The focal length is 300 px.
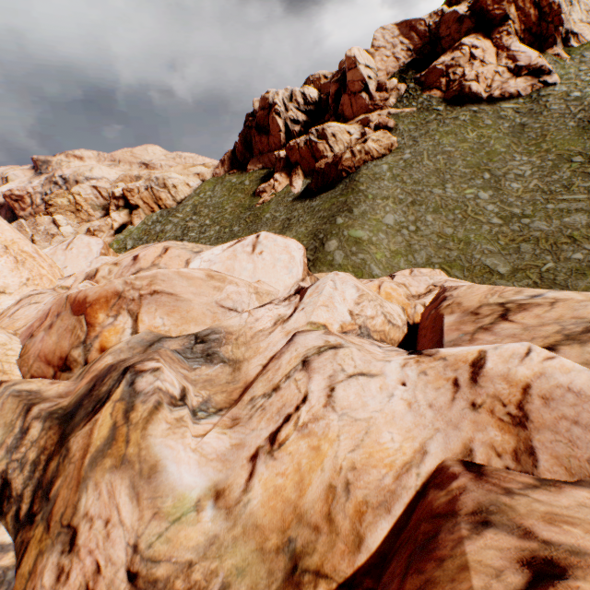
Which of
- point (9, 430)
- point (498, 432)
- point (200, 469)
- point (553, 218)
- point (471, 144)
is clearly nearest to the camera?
point (498, 432)

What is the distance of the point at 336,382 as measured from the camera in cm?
637

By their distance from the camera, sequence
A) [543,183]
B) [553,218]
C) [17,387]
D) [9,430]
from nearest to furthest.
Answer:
[9,430] < [17,387] < [553,218] < [543,183]

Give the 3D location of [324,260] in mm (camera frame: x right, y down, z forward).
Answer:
(2647, -3054, 26062)

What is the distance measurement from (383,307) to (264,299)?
450 centimetres

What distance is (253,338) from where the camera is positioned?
9.59 m

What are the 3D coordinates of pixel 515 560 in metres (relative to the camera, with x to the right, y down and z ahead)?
(2.17, 2.61, 2.90)

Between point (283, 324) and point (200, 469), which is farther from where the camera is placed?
point (283, 324)

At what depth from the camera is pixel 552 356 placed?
17.1ft

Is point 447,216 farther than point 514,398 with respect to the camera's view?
Yes

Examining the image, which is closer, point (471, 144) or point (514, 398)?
point (514, 398)

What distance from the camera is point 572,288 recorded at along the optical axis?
18.7m

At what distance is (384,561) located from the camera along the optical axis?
3.98 meters

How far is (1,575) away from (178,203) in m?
56.5

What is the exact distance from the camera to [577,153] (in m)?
27.3

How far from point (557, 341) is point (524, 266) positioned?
1886 cm

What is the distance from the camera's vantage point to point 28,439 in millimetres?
6590

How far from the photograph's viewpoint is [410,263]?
24641 millimetres

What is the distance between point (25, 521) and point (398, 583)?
711cm

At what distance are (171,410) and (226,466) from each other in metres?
1.62

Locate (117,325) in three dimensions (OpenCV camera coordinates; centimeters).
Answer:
(-558, 97, 927)

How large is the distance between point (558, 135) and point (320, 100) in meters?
37.3

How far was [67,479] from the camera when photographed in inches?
222
